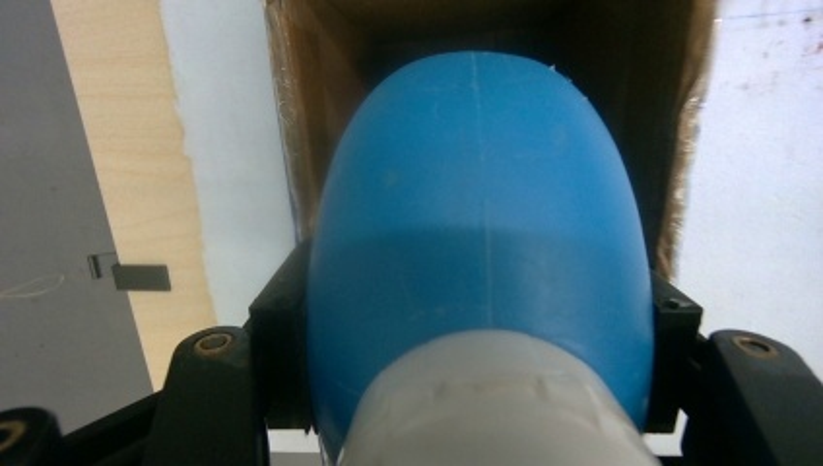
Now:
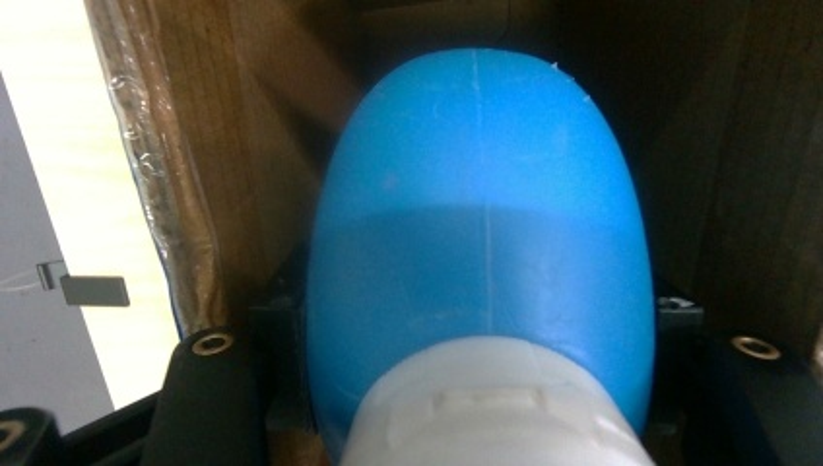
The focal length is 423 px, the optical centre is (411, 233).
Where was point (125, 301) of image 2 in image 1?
[167, 287]
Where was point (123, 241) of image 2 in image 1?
[169, 234]
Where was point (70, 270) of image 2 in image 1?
[121, 259]
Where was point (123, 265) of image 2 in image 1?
[167, 254]
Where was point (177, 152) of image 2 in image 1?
[299, 138]
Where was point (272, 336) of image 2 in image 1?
on the gripper
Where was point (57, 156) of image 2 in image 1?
[117, 160]
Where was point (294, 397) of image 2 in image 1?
on the gripper
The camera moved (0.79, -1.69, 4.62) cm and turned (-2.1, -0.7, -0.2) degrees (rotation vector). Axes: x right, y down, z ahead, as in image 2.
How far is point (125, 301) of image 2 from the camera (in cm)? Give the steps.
In image 1: (167, 287)
Lens distortion: small
Corrected for the turn = (167, 287) rotated by (2.1, 0.7, 0.2) degrees = (175, 270)
Shift in x = 175 - 125 = 50 px
Pixels from centre = 175 - 411 = -236 px
Depth = (focal length × move right - pixels from centre × move ahead) / shift = (423 × 0.79 - (-236) × 4.62) / 50 = (334.17 - (-1090.32)) / 50 = 1424.49 / 50 = 28.5 cm
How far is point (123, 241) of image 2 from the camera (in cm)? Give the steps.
In image 1: (169, 234)
Lens distortion: small
Corrected for the turn = (169, 234) rotated by (2.1, 0.7, 0.2) degrees = (176, 218)
Shift in x = 176 - 123 = 53 px
Pixels from centre = 176 - 411 = -235 px
Depth = (focal length × move right - pixels from centre × move ahead) / shift = (423 × 0.79 - (-235) × 4.62) / 53 = (334.17 - (-1085.7)) / 53 = 1419.87 / 53 = 26.8 cm
